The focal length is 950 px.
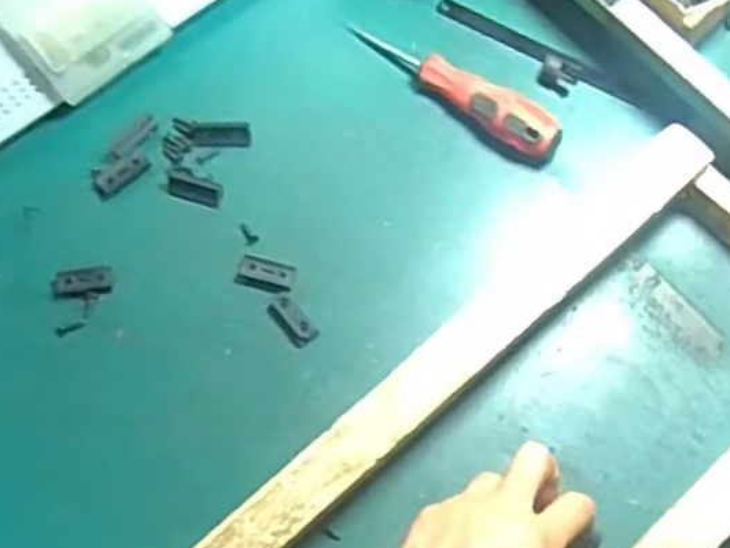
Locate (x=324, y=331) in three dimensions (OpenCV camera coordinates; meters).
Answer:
(-0.024, 0.038, 0.615)

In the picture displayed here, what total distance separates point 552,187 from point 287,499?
26.6 cm

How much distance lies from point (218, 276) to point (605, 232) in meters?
0.25

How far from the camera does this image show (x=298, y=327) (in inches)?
24.12

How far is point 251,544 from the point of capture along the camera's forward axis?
1.709 ft

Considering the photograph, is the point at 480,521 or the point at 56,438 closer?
the point at 480,521

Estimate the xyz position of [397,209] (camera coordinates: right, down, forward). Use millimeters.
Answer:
(24, -42, 647)

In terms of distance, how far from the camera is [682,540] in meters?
0.49

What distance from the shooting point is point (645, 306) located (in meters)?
0.59

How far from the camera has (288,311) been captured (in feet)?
2.03

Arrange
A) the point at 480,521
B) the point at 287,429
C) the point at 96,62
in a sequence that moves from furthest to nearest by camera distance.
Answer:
the point at 96,62 > the point at 287,429 > the point at 480,521

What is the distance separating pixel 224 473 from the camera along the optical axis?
1.933 ft

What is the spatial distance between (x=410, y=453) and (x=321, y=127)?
234mm

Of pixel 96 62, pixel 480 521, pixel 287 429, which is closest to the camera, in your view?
pixel 480 521

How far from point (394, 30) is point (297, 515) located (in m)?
0.34

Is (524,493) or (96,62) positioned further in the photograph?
(96,62)

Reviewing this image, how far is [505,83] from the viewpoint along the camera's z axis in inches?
26.31

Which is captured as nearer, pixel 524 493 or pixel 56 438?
pixel 524 493

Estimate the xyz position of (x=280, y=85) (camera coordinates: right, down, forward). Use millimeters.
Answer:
(-54, -126, 680)

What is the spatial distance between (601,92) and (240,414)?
1.058 ft

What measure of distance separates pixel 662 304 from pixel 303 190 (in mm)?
249

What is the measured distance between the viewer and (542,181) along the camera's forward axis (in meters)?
0.63

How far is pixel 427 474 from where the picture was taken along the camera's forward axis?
57.5cm
